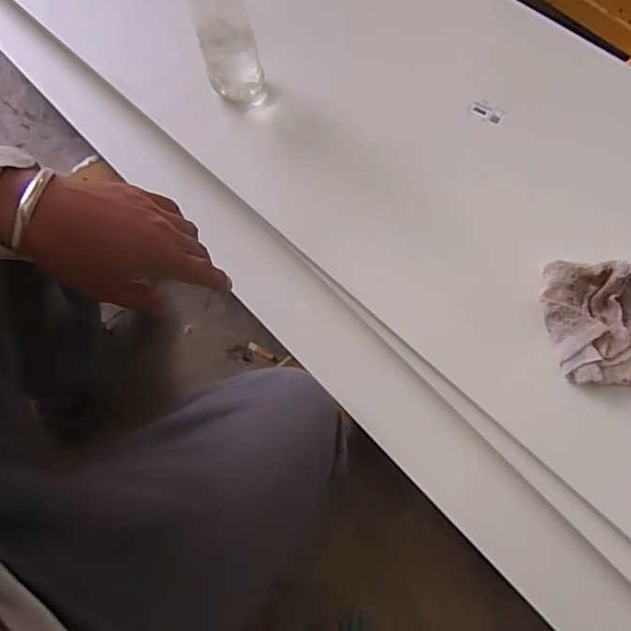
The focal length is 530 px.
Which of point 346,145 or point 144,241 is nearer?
point 144,241

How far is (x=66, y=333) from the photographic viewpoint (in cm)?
66.7

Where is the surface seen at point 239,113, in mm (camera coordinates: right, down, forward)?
(-116, -318, 826)

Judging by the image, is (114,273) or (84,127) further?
(84,127)

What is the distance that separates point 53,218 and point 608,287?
23.91 inches

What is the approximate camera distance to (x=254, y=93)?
2.717 feet

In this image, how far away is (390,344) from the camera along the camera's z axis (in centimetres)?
69.4

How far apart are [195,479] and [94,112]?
0.675 m

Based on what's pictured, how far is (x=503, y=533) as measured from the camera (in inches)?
24.82

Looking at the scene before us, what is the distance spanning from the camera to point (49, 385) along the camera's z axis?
708 millimetres

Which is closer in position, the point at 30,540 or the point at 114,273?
the point at 114,273

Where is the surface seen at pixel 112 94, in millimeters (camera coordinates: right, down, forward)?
(-329, -365, 884)

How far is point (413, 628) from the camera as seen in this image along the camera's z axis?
2.326 feet

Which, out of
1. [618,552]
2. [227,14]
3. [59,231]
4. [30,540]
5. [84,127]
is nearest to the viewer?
[59,231]

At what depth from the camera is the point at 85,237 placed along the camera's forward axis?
0.390 meters

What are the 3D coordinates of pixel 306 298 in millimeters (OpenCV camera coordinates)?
(-9, -25, 714)

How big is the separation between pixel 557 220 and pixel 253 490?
71.9 centimetres

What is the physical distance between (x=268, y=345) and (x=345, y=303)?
218 mm

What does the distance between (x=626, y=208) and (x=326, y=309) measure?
559 millimetres

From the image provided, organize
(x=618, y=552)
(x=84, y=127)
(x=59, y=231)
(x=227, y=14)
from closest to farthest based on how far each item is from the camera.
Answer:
(x=59, y=231)
(x=618, y=552)
(x=227, y=14)
(x=84, y=127)

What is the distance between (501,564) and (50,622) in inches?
18.19

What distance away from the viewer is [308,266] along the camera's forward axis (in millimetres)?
721

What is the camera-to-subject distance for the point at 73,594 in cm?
47.7
